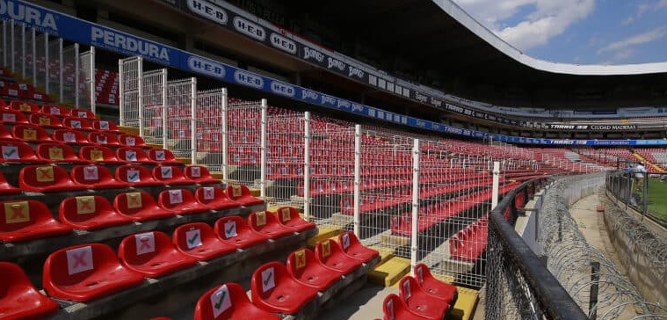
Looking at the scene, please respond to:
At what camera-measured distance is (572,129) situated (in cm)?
4228

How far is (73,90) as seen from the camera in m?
9.50

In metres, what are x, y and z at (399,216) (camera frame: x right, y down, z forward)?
(1.00, 0.85, 5.40)

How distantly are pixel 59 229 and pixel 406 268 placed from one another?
350 cm

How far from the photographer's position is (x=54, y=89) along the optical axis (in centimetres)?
950

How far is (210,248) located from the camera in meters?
3.48

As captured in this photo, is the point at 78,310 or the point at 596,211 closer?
the point at 78,310

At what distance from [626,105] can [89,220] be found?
2181 inches

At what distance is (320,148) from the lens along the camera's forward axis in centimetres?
648

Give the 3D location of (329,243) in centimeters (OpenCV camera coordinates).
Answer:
(-2, 91, 398)

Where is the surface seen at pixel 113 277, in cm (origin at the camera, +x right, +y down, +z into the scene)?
(-153, 83, 266)

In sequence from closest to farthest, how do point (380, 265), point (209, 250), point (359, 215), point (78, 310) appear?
point (78, 310), point (209, 250), point (380, 265), point (359, 215)

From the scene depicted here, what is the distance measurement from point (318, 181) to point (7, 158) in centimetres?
384

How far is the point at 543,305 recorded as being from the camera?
3.16 ft

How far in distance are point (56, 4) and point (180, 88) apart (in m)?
10.0

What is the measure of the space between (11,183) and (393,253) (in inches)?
176

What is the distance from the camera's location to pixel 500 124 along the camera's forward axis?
39.6 meters

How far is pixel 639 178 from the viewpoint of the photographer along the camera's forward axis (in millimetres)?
11466

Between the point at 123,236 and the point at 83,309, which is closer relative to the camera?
the point at 83,309

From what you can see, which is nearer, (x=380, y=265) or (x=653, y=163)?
(x=380, y=265)

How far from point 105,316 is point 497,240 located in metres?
2.52

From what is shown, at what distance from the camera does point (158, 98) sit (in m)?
8.20

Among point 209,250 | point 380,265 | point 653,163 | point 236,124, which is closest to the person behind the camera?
point 209,250
